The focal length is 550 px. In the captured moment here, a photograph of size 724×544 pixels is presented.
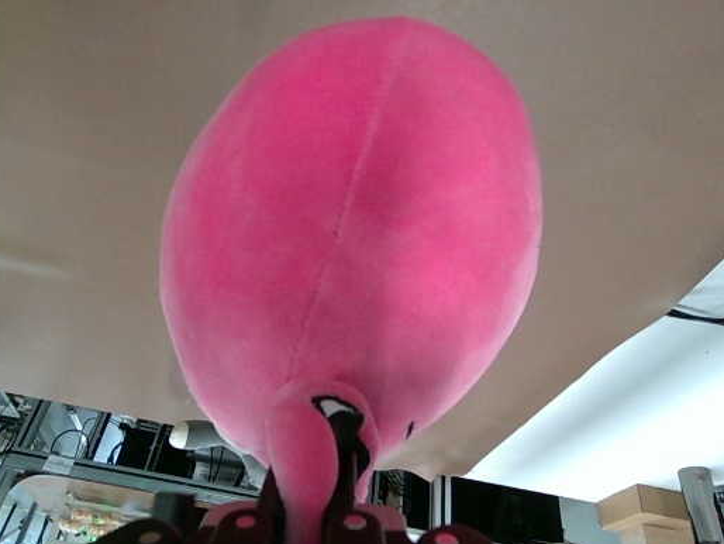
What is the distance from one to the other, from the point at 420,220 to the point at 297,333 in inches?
1.95

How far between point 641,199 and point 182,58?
0.487 m

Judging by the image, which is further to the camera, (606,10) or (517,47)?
(517,47)

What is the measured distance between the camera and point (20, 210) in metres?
0.685

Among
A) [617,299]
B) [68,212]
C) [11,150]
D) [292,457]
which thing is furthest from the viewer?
[617,299]

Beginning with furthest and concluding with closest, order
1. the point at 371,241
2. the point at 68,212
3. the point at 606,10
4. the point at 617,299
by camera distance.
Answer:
1. the point at 617,299
2. the point at 68,212
3. the point at 606,10
4. the point at 371,241

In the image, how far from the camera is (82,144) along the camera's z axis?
1.944ft

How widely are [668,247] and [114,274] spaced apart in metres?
0.728

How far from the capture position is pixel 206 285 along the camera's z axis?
16.3 centimetres

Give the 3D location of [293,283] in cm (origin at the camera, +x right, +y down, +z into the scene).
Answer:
(-1.9, 0.4, 15.4)

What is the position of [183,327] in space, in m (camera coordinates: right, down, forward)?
(-0.057, 0.018, 0.172)

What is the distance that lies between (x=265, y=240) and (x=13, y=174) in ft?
2.041

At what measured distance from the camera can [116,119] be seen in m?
0.564

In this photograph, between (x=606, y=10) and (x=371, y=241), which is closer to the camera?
(x=371, y=241)

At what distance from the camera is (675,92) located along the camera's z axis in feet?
1.621

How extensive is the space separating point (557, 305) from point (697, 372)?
0.325 m

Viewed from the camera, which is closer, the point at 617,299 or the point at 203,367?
the point at 203,367

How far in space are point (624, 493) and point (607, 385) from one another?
0.591 meters

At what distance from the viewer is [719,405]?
3.148ft

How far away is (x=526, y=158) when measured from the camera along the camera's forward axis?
19.2 cm

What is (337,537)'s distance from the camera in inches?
4.31

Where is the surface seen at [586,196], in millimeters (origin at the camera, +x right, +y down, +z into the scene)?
(242, -81, 597)

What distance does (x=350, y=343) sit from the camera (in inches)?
5.97
